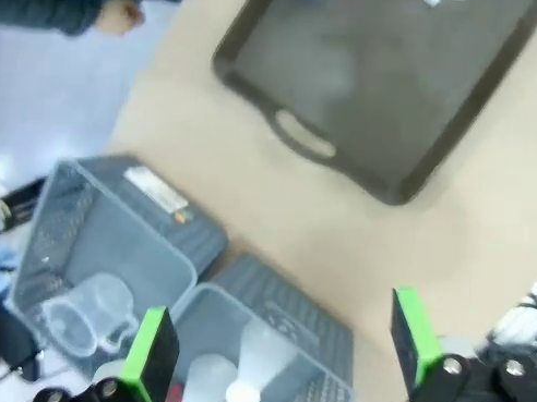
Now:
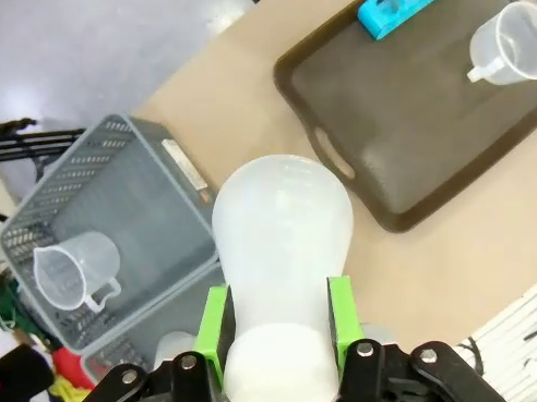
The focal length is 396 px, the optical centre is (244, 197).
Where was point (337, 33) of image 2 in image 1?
[270, 1]
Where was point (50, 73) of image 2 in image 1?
[64, 122]
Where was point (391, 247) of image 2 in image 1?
[400, 220]
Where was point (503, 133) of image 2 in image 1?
[496, 52]
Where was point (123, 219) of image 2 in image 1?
[123, 255]
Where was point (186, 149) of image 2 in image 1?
[160, 172]
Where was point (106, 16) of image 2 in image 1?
[99, 53]
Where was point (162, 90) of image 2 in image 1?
[120, 119]
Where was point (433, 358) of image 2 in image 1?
on the gripper
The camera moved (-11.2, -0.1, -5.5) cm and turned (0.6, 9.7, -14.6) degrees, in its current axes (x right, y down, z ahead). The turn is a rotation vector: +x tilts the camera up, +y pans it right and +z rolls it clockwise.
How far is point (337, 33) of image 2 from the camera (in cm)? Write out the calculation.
Match in image 1: (270, 1)
Lens distortion: too large to triangulate
Estimated depth ≈ 50.1 cm
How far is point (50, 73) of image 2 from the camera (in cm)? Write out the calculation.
Match in image 1: (64, 122)
Lens distortion: too large to triangulate
Estimated depth ≈ 158.3 cm
